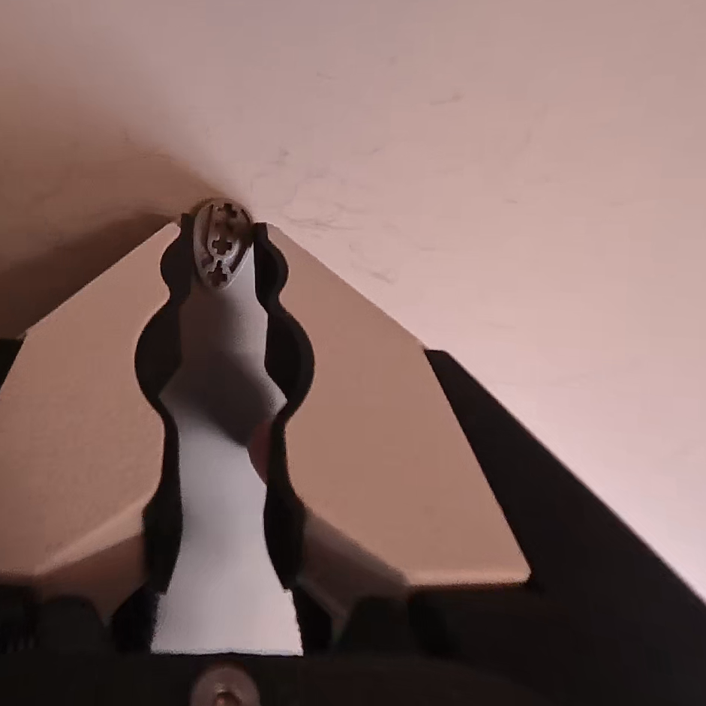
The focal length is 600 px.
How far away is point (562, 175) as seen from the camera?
0.582 ft

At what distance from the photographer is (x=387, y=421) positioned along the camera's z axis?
3.38 inches

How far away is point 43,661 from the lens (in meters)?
0.051

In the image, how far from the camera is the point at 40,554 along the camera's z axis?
0.062m

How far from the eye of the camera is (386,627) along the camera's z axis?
63mm

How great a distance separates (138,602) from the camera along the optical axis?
14.9 centimetres

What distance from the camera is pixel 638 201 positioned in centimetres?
18.4

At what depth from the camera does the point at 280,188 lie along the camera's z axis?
6.08 inches
